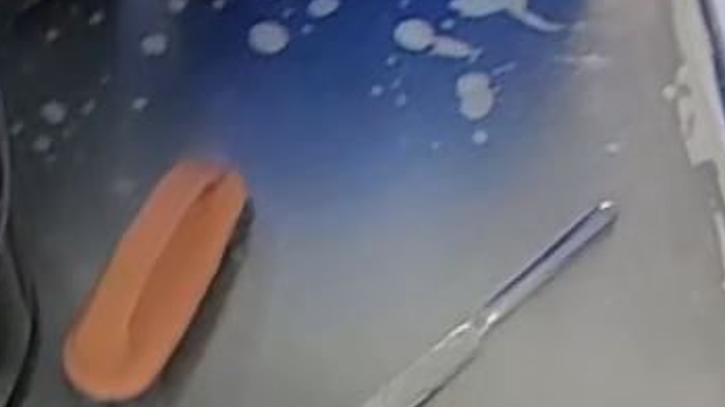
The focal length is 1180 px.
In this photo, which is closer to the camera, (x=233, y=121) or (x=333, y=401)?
(x=333, y=401)

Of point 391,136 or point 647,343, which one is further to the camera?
point 391,136

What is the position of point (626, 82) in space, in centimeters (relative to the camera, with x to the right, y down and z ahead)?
(17.3, -8.0, 76.5)

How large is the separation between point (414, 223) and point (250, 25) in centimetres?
17.7

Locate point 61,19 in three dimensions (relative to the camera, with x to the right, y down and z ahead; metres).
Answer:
(-0.193, -0.118, 0.757)

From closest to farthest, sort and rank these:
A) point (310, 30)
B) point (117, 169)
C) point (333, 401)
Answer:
point (333, 401) → point (117, 169) → point (310, 30)

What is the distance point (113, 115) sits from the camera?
72.0 cm

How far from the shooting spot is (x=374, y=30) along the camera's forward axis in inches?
30.42

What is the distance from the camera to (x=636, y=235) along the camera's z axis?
69.7cm

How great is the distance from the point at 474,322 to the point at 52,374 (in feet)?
0.75

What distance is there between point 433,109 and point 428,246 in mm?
100

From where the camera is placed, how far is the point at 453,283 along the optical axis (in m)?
0.67

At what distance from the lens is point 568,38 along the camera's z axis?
30.85 inches

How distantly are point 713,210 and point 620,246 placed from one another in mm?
68

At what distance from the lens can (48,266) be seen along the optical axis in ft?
2.20

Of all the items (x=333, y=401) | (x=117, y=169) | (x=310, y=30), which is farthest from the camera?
(x=310, y=30)

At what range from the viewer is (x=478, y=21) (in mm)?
781

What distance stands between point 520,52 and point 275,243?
21.7 centimetres

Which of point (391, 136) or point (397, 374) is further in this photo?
point (391, 136)

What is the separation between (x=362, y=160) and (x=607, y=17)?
0.698 ft

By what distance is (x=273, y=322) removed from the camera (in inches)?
25.92

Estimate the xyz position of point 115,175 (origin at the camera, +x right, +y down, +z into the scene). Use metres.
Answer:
(-0.145, -0.017, 0.692)

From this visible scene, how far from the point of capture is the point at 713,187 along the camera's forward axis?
2.370 feet
